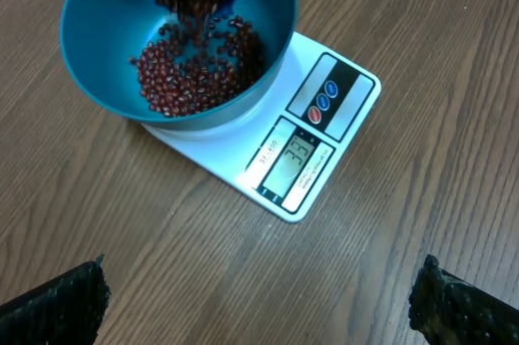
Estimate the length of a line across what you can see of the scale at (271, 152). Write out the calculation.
Real size ≈ 15.2 cm
Opposite edges: (220, 178), (309, 38)
Apparent size = √((309 − 220)² + (178 − 38)²) = 166 px
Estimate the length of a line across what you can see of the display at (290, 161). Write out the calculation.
Real size ≈ 5.1 cm
Opposite edges: (272, 191), (304, 140)
Apparent size = √((304 − 272)² + (191 − 140)²) = 60 px
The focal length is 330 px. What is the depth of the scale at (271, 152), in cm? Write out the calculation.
Depth = focal length × real size / apparent size = 330 × 15.2 / 166 = 30.2 cm
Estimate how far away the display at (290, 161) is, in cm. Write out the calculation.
Depth = focal length × real size / apparent size = 330 × 5.1 / 60 = 28.0 cm
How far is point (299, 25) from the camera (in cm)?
33.0
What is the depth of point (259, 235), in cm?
27.8
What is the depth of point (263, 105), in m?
0.284
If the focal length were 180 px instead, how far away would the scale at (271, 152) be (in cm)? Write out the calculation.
Depth = focal length × real size / apparent size = 180 × 15.2 / 166 = 16.5 cm
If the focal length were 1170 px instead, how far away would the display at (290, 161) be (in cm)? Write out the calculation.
Depth = focal length × real size / apparent size = 1170 × 5.1 / 60 = 99.5 cm
